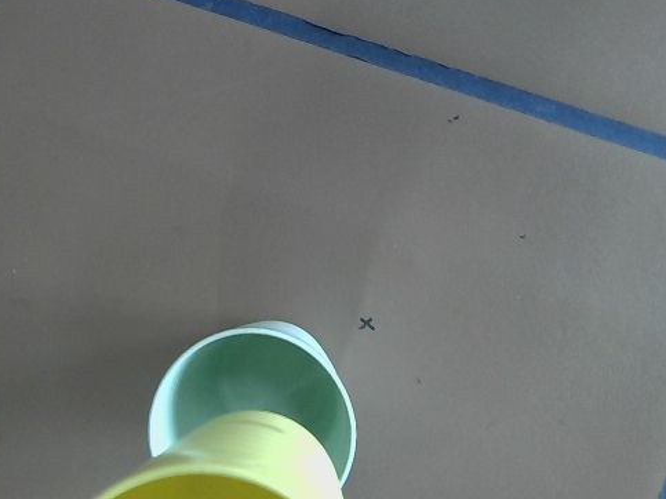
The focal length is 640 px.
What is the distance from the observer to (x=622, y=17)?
0.303m

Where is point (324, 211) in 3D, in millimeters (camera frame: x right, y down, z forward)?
(-4, -18, 308)

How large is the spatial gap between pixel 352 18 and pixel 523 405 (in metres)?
0.202

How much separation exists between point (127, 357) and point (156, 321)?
24 mm

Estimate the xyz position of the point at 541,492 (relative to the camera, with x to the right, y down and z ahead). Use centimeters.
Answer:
(10.1, 11.8, 31.5)

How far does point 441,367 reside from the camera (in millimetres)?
312

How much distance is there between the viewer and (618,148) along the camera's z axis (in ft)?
1.005

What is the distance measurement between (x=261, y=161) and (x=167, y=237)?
0.194 feet

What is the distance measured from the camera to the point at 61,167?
12.10 inches

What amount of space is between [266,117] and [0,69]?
13.4 centimetres

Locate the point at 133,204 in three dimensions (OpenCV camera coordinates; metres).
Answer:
(-0.098, -0.022, 0.308)

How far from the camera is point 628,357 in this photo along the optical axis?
1.021ft

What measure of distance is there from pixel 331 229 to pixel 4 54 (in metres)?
0.182

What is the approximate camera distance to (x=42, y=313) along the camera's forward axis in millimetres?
311

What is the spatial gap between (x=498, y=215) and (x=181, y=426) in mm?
174

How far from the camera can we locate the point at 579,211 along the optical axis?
30.8cm

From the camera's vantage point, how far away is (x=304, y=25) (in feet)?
0.996

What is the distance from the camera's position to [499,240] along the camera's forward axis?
30.9cm
